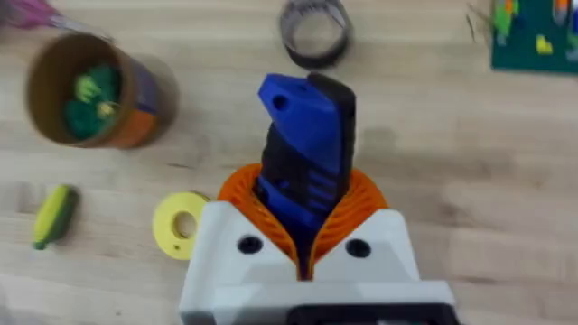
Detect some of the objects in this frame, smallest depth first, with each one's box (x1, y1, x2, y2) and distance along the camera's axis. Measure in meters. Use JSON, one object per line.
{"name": "yellow and green toy", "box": [536, 34, 554, 55], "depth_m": 0.417}
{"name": "green board", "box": [491, 0, 578, 74], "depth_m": 0.422}
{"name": "brown cylindrical container", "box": [26, 34, 158, 148], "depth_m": 0.424}
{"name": "green plastic object", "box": [64, 65, 120, 141], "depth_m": 0.435}
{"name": "yellow and green toy", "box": [76, 75, 102, 103], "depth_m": 0.440}
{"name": "yellow ring", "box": [153, 192, 209, 260], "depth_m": 0.448}
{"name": "yellow and green toy", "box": [33, 185, 79, 250], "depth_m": 0.462}

